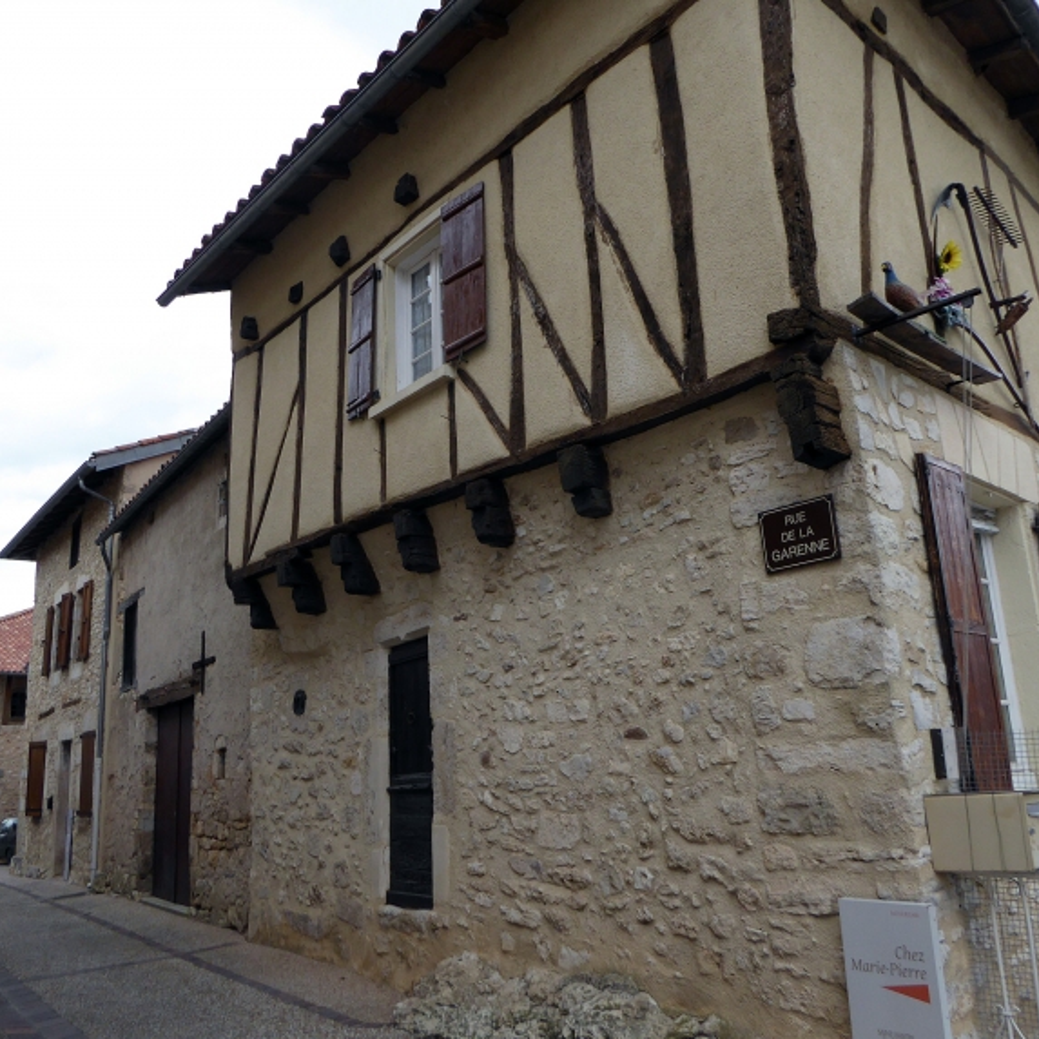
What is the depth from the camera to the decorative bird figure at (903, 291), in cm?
407.0
